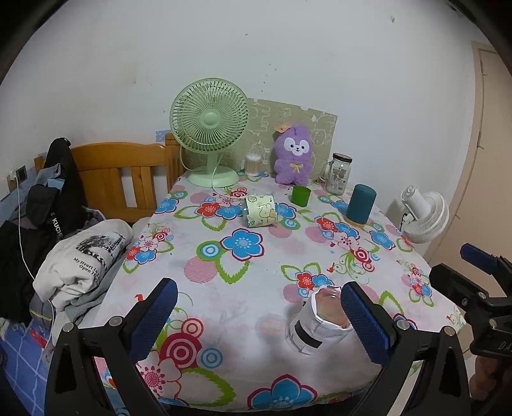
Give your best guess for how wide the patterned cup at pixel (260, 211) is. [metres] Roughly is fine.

Somewhere near 0.07 m.

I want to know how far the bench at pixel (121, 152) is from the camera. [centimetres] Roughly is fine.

Around 60 cm.

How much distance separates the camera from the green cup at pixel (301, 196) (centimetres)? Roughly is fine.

The depth is 53 cm.

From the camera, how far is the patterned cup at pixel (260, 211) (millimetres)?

The depth is 401 mm.

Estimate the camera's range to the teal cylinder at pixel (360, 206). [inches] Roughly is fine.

The depth is 18 in.

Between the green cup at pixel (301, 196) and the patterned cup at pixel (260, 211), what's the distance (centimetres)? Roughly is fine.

roughly 18 cm

